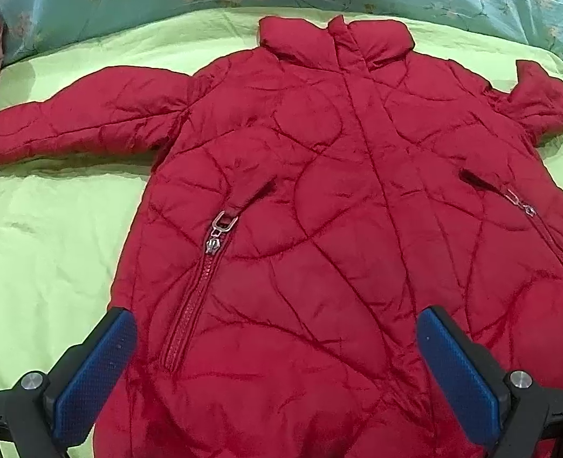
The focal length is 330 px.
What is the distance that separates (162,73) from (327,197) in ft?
0.802

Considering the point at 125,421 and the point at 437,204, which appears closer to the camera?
the point at 125,421

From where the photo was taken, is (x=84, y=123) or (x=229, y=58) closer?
(x=84, y=123)

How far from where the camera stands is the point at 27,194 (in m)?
0.330

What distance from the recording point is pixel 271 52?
46.3 cm

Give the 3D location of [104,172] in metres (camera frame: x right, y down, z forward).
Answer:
(-0.211, -0.065, 0.355)

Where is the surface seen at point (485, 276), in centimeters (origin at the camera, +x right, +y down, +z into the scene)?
(16.8, 4.1, 23.6)

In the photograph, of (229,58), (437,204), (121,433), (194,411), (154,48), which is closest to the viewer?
(121,433)

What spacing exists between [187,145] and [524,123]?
42.9cm

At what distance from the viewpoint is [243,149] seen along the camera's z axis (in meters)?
0.326

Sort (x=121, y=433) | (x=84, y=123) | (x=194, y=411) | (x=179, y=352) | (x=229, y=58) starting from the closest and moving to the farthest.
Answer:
(x=121, y=433) → (x=194, y=411) → (x=179, y=352) → (x=84, y=123) → (x=229, y=58)

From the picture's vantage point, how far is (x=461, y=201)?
0.942 feet

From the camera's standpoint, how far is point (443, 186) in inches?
11.78

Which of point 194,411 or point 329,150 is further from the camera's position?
point 329,150

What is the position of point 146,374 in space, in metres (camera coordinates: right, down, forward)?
(-0.091, 0.100, 0.198)

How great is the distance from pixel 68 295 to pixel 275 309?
197 millimetres

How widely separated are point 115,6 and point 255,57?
305 millimetres

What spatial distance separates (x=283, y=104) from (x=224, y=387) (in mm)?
308

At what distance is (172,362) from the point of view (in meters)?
0.211

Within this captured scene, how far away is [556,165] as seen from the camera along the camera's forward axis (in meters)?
0.367

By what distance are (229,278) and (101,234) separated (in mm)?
155

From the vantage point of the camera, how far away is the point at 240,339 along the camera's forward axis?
0.227 m

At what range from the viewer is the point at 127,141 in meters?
0.329
